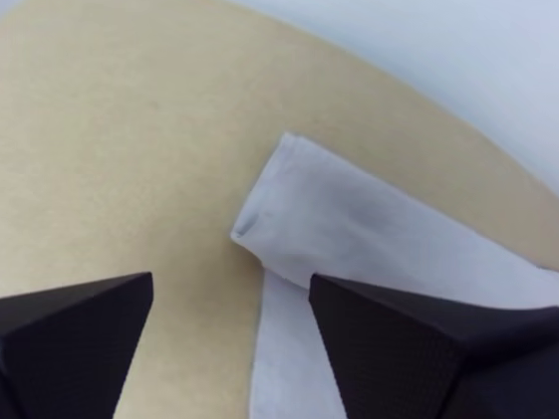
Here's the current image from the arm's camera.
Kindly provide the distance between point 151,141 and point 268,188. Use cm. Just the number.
8.2
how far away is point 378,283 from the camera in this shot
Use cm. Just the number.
22.6
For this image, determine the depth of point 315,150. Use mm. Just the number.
260
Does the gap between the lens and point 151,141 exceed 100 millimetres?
Yes.
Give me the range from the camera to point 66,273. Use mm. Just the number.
153
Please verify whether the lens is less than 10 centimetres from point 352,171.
No.
